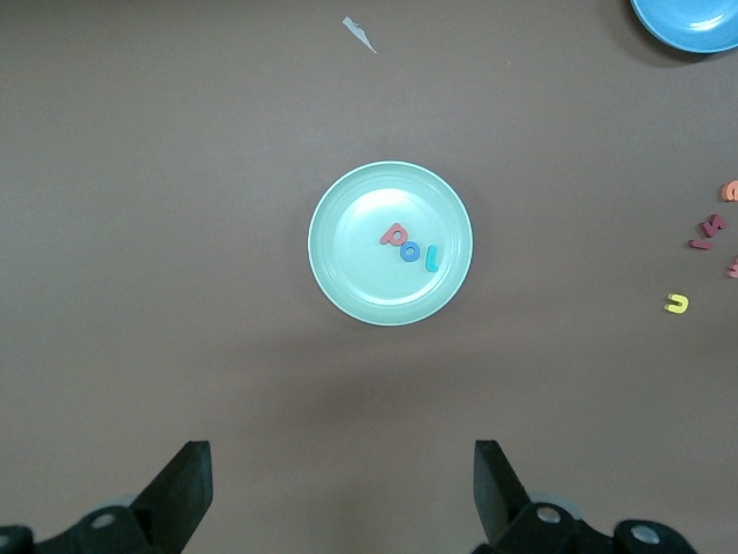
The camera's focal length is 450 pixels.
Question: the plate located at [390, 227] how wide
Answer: ~7.8 inches

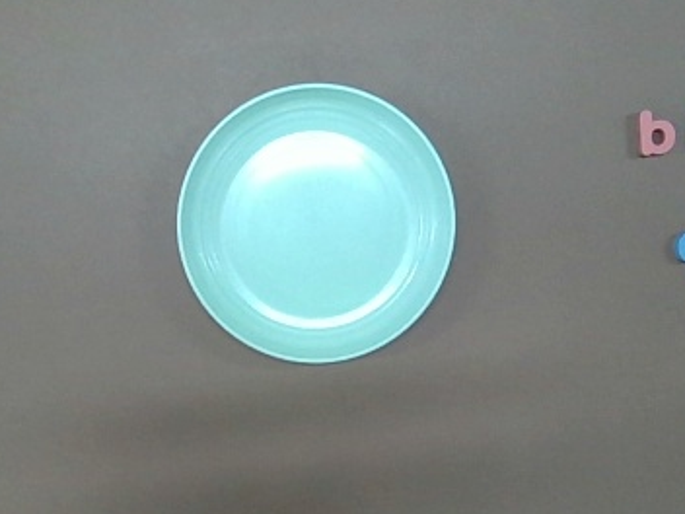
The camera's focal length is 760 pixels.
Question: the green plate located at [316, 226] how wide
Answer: ~7.8 inches

